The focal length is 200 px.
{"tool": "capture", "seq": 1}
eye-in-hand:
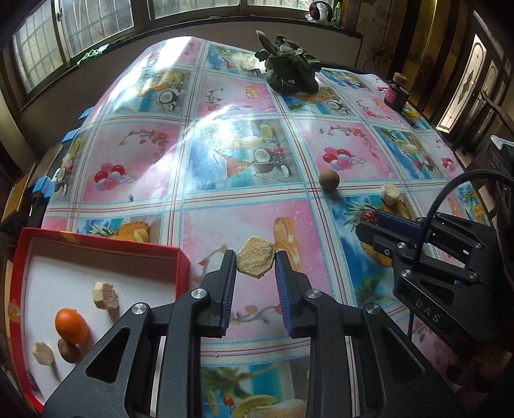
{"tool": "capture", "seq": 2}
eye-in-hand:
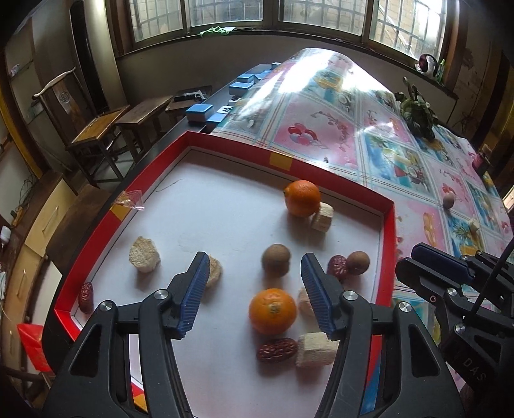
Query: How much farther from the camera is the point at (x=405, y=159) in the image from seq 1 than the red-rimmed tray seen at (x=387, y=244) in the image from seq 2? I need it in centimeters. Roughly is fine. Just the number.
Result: 8
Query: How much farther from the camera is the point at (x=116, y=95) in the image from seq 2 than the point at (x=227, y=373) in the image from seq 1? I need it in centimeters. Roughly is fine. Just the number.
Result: 103
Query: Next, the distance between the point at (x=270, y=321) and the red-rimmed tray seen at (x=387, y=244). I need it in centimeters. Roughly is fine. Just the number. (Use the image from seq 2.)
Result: 14
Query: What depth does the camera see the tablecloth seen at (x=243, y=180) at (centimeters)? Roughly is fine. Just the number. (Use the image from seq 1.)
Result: 21
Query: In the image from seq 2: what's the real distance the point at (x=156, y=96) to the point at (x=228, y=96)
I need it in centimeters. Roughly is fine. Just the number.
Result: 145
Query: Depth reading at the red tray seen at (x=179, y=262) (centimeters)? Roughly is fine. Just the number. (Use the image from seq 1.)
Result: 13
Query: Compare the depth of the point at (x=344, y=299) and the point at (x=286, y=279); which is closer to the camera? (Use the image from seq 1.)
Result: point at (x=286, y=279)
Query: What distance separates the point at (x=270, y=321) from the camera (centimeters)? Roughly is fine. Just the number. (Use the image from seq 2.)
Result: 11
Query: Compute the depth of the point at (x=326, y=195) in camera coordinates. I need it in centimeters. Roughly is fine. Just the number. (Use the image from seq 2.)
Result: 21
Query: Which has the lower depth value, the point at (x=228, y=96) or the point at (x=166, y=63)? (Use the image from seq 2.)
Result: point at (x=228, y=96)
